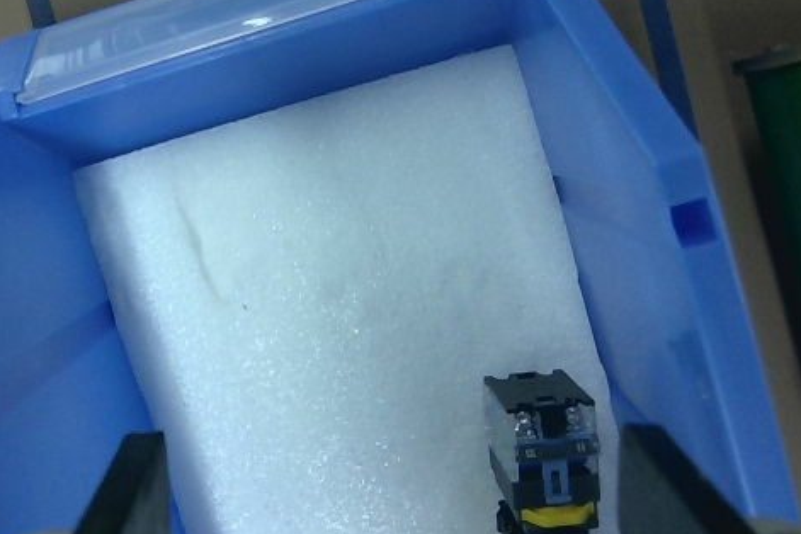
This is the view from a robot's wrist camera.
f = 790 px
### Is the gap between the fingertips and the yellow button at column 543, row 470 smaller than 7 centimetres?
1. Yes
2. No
2

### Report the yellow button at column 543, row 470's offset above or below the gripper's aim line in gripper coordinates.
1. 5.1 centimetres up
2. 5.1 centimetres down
2

